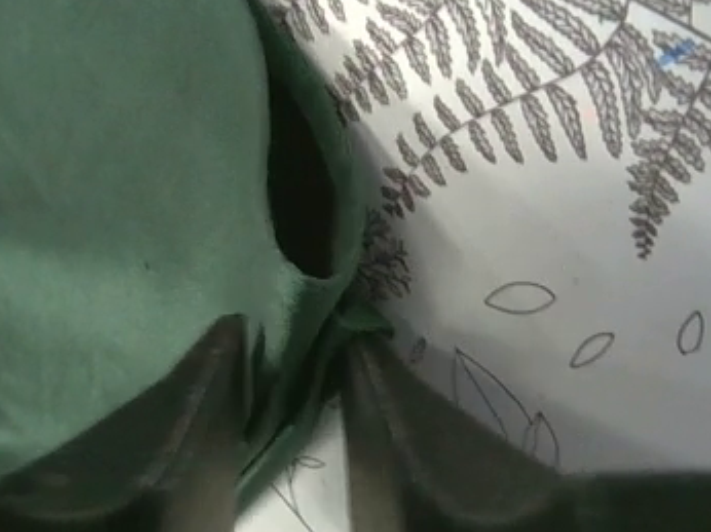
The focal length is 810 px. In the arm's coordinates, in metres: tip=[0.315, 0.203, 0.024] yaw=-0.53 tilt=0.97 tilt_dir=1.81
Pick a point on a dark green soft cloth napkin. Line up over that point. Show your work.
Dark green soft cloth napkin: pixel (79, 132)
Spot straight below the gripper: (293, 332)
Offset right in the image ≈ -0.088 m
Offset up in the image ≈ 0.028 m
Image right, in the arm's axes = (cos(yaw), sin(yaw)) = (cos(-0.53), sin(-0.53)) = (0.863, -0.506)
Image up, in the arm's axes = (-sin(yaw), cos(yaw)) = (0.506, 0.863)
Move = offset right × image right + offset up × image up = -0.088 × (0.863, -0.506) + 0.028 × (0.506, 0.863) = (-0.062, 0.069) m
Target = tip + move = (0.315, 0.203) + (-0.062, 0.069) = (0.253, 0.272) m
Distance to move = √((-0.062)² + 0.069²) = 0.093 m
Lined up before moving (within 0.02 m)? 0.093 ≥ 0.02, so no
